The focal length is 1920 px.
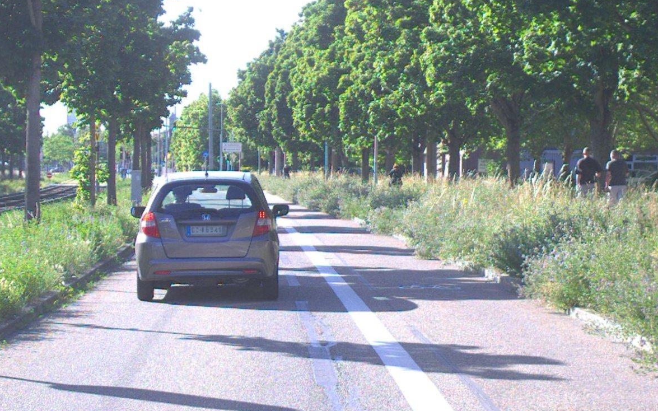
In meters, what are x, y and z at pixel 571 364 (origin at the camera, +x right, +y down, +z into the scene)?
(1.89, 1.23, 15.07)

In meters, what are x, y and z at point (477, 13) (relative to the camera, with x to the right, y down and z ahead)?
(4.17, -5.35, 54.00)

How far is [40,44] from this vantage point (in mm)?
30944

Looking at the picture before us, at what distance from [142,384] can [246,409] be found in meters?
1.60

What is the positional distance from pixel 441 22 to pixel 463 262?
3824cm

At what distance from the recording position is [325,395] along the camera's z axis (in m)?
13.0

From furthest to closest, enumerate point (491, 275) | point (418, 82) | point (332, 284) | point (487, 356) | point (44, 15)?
point (418, 82) → point (44, 15) → point (491, 275) → point (332, 284) → point (487, 356)

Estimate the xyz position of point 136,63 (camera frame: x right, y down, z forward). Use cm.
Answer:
(-527, -386, 5242)

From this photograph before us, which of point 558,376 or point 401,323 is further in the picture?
point 401,323

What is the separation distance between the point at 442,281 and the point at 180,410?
14109 mm

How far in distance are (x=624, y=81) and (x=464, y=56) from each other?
488 centimetres

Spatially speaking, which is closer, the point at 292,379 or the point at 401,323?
the point at 292,379

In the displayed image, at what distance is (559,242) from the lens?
23394 mm

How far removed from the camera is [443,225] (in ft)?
121

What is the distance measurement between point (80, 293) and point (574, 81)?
3516 centimetres

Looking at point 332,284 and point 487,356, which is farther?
point 332,284

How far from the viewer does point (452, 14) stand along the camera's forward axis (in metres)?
57.2

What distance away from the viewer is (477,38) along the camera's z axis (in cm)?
5511

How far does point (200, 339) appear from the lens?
17.4m

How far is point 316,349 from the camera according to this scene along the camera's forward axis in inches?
647

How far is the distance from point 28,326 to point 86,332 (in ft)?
1.79

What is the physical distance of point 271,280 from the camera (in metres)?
21.5

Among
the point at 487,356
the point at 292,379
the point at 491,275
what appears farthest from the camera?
the point at 491,275
